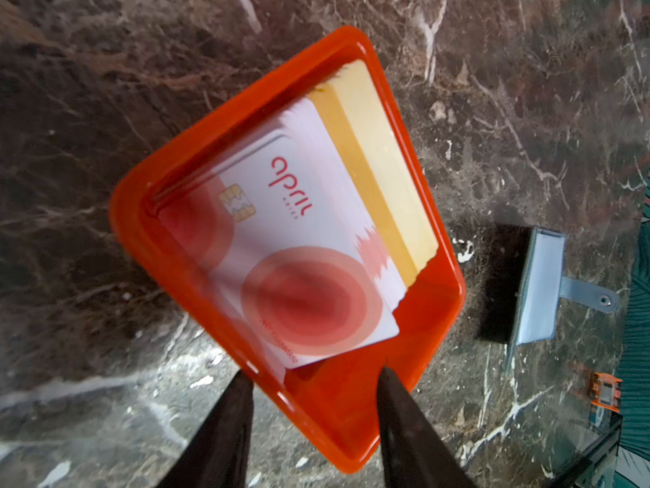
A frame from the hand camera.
The approach-axis offset between the TCP and the red circle @ x=310, y=296 is 2.4cm.
